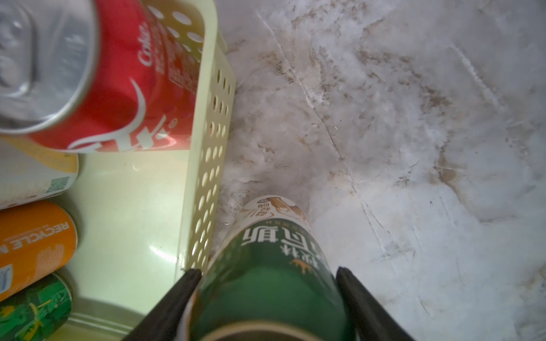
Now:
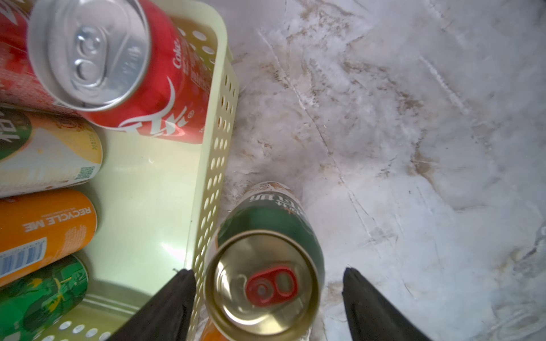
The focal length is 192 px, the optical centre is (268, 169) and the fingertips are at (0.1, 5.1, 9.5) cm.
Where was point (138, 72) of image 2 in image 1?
[81, 73]
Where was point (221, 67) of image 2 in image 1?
[211, 60]
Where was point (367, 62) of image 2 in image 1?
[387, 51]
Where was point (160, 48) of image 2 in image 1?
[115, 36]
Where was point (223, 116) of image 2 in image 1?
[215, 120]
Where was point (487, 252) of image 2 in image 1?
[514, 267]
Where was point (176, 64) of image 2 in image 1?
[143, 60]
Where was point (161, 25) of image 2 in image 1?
[117, 0]
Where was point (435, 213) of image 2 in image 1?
[458, 226]
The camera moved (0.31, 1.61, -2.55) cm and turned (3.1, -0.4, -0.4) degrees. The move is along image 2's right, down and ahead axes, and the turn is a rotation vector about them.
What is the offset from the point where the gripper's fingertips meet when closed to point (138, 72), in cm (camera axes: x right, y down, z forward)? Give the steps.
In image 1: (81, 73)
Lens distortion: small
Corrected for the turn = (81, 73) rotated by (-3.1, 0.4, 0.4) degrees = (89, 85)
Parallax in x = 89 − 138 = -49 px
Pixels from centre = 89 − 268 = -179 px
Depth = (focal length × move right − pixels from centre × move ahead) ÷ parallax = (192 × 0.31 − (-179) × (-2.55)) ÷ (-49) = (59.52 − 456.45) ÷ (-49) = -396.93 ÷ (-49) = 8.1 cm
Right of the camera ≈ -5.5 cm
Down from the camera ≈ -3.8 cm
From the fingertips = (right, down, depth) − fingertips = (-5.5, -3.8, 8.1) − (0.1, 5.1, 9.5) = (-5.6, -8.9, -1.4) cm
Between the fingers? no
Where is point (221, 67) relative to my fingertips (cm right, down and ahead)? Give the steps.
In image 1: (211, 60)
Lens distortion: small
Corrected for the turn = (211, 60) rotated by (-3.1, 0.4, 0.4) degrees = (215, 73)
Parallax in x = 215 − 221 = -6 px, too small to triangulate
Depth ≈ 11.3 cm
Right of the camera ≈ -2.8 cm
Down from the camera ≈ -5.6 cm
From the fingertips = (right, down, depth) − fingertips = (-2.8, -5.6, 11.3) − (0.1, 5.1, 9.5) = (-2.9, -10.7, 1.8) cm
Between the fingers? no
